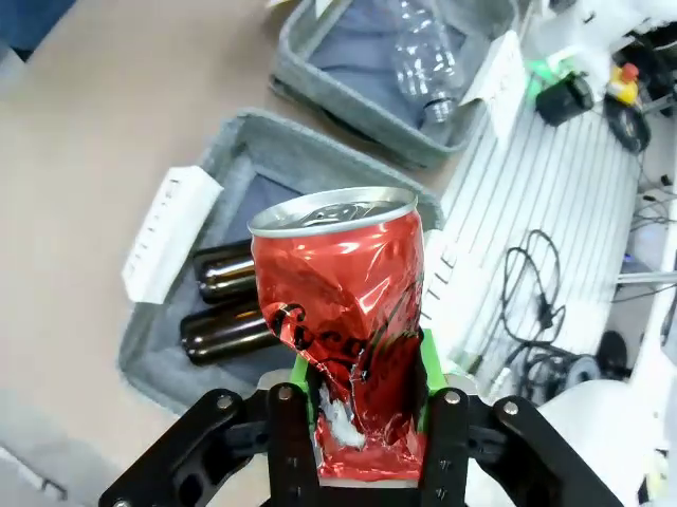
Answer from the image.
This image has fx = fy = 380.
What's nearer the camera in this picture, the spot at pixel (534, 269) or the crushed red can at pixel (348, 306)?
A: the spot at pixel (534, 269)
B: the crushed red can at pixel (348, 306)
B
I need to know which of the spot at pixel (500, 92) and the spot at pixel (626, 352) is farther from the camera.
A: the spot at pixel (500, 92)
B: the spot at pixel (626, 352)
B
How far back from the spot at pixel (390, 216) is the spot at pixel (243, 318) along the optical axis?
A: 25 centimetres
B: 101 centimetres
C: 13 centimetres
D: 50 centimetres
A
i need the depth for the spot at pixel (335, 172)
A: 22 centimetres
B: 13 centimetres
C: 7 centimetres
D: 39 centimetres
D
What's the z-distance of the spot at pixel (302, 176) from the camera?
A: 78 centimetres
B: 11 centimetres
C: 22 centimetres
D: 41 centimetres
D
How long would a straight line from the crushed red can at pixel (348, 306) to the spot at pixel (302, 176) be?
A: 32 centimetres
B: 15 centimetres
A
